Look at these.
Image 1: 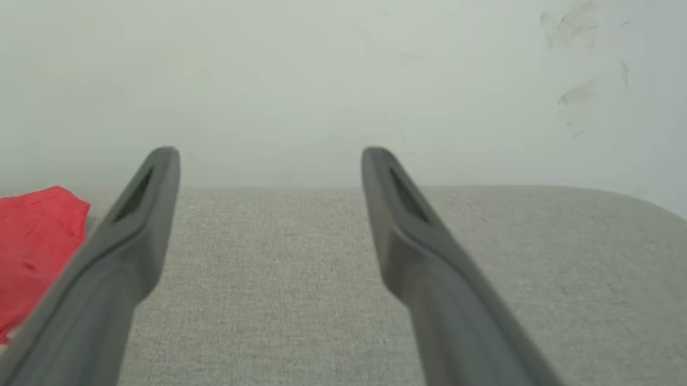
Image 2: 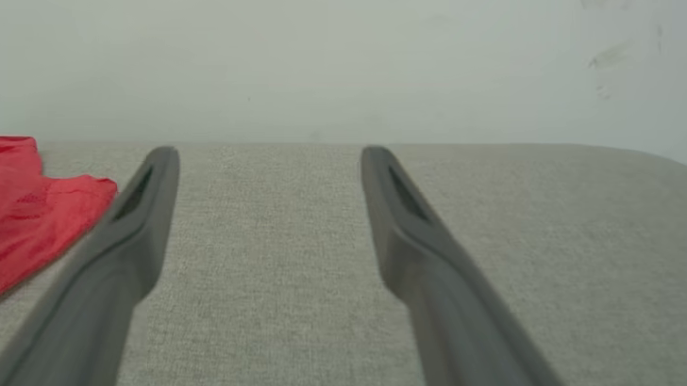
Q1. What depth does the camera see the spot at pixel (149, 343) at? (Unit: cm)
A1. ~22.3 cm

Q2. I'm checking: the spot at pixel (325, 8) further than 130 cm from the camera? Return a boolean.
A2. false

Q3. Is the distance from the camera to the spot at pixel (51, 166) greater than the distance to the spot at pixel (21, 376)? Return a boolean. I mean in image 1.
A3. true

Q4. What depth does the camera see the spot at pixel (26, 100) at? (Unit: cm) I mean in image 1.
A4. ~51.1 cm

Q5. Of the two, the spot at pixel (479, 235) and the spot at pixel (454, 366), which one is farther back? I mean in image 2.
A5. the spot at pixel (479, 235)

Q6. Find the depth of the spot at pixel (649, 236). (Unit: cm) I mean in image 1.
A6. ~38.8 cm

